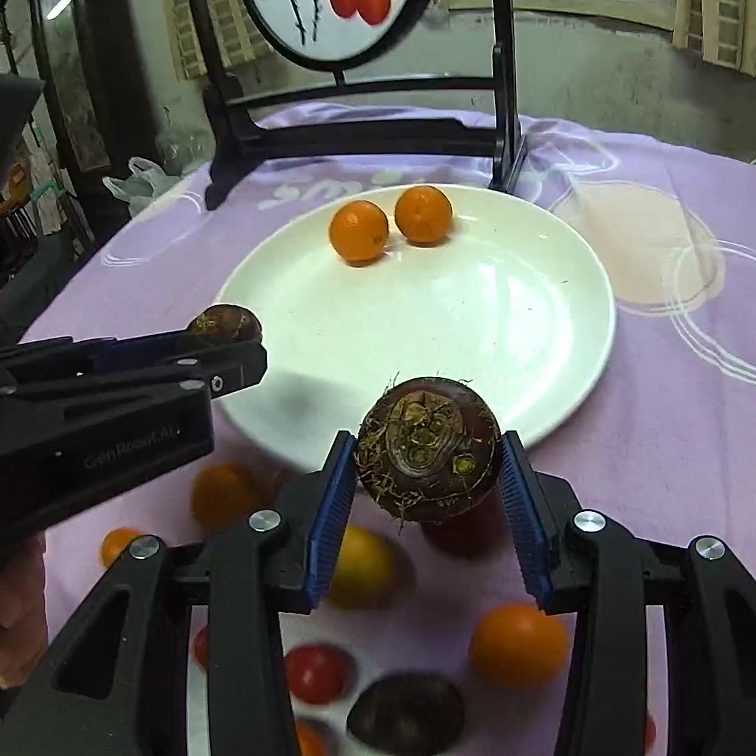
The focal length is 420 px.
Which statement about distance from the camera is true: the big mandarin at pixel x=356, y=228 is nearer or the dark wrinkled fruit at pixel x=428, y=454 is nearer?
The dark wrinkled fruit is nearer.
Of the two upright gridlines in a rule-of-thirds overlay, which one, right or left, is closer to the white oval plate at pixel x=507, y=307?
Right.
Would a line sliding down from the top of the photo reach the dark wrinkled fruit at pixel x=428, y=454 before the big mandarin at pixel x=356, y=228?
No.
